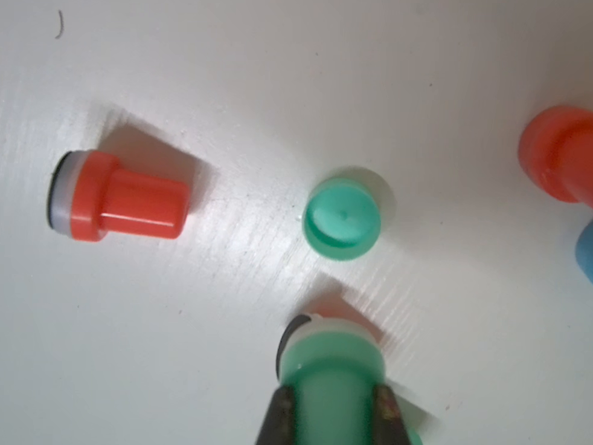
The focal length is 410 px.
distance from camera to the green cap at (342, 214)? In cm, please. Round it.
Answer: 14
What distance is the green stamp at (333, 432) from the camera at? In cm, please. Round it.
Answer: 8
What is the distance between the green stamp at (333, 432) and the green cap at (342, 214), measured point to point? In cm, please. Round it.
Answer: 7
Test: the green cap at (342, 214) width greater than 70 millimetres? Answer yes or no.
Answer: No
